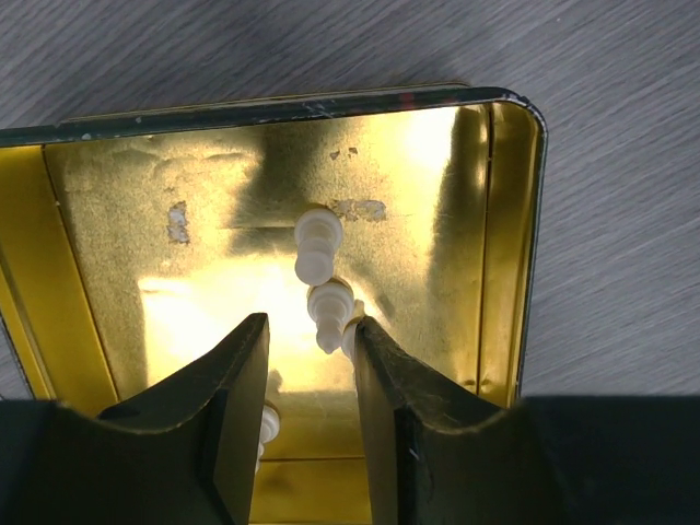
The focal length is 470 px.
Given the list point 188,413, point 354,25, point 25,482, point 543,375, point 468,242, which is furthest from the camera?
point 543,375

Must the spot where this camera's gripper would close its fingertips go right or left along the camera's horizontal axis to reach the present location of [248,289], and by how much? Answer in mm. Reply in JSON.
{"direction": "left", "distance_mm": 30}

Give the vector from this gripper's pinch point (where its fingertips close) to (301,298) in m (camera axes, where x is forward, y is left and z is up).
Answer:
(0.051, 0.008, 0.005)

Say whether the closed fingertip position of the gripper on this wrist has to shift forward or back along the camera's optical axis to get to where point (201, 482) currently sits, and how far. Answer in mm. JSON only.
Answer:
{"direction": "back", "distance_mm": 86}

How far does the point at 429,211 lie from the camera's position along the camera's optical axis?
0.186m

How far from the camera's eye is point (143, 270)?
19.4 centimetres

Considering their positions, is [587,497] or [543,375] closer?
[587,497]

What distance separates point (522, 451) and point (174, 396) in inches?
2.41

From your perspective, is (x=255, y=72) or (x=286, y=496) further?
(x=286, y=496)

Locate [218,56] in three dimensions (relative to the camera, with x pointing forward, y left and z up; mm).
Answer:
(167, 47, 74)

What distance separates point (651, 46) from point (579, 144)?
0.037 m

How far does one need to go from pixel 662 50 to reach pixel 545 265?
84 millimetres

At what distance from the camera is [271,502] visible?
0.733 feet

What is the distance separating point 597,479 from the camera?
32 mm

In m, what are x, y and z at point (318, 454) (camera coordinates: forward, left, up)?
(0.233, 0.016, -0.095)

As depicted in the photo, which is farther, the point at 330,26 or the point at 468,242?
the point at 468,242

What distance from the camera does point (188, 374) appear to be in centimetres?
9.2

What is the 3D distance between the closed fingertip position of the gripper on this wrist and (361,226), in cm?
5.5

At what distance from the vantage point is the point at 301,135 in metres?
0.174

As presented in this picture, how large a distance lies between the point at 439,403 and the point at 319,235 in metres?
0.107

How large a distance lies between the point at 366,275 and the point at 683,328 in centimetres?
13.8

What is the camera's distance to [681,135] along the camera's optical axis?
179 millimetres

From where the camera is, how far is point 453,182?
0.594 feet

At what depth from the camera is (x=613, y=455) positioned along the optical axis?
33mm

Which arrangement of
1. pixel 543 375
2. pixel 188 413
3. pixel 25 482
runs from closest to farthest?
pixel 25 482, pixel 188 413, pixel 543 375

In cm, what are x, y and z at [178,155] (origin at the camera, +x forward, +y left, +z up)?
(17.6, 6.5, 4.1)

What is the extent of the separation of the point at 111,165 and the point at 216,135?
44 mm
